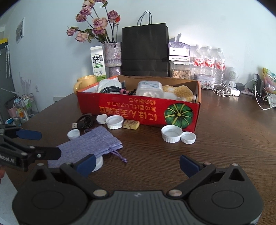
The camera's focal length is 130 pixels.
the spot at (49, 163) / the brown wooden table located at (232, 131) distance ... 40.4 centimeters.
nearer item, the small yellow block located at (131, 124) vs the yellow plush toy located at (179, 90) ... The small yellow block.
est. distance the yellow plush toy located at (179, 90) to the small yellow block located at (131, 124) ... 17.3 centimeters.
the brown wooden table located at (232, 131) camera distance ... 25.4 centimeters.
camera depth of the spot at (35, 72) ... 113.8 centimeters.
